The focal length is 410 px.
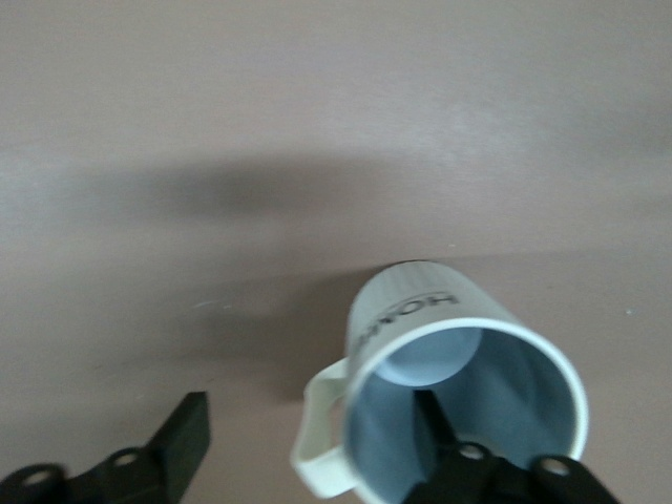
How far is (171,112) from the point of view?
0.671 ft

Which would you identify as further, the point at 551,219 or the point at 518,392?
the point at 551,219

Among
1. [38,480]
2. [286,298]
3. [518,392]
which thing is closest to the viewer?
[38,480]

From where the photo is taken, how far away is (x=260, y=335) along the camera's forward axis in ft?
0.75

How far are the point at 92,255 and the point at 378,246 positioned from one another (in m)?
0.16

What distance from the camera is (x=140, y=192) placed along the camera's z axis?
0.701 feet

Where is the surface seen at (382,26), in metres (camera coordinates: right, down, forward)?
(0.021, -0.109, 0.193)

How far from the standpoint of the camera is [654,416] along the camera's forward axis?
231 millimetres

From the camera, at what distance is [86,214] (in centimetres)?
21.7

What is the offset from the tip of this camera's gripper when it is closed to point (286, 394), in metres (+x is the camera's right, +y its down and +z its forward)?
(-0.020, 0.022, 0.072)

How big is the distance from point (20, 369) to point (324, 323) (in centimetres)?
18.3

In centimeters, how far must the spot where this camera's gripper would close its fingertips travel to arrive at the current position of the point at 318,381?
6.7

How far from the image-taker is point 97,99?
204mm

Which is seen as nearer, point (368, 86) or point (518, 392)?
point (518, 392)

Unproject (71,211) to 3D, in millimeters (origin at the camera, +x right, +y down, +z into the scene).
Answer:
(-144, -23, 217)

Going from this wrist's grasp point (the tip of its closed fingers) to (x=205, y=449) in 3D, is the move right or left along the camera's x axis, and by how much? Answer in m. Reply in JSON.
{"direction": "left", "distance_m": 0.038}

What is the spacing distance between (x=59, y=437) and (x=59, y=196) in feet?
0.49

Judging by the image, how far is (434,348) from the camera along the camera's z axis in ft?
0.73

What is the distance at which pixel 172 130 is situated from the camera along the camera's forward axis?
207 millimetres

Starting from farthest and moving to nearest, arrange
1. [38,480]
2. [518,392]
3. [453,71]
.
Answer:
[453,71]
[518,392]
[38,480]

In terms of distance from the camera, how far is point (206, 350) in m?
0.23

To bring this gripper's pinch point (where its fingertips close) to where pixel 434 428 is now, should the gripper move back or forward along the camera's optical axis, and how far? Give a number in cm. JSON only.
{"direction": "back", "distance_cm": 4.2}

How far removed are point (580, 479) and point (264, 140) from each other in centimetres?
18.3

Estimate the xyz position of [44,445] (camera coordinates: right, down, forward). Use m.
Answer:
(-0.181, 0.119, 0.248)

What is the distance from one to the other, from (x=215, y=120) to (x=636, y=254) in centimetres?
23.0

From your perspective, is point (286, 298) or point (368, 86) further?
point (286, 298)

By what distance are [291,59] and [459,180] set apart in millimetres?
103
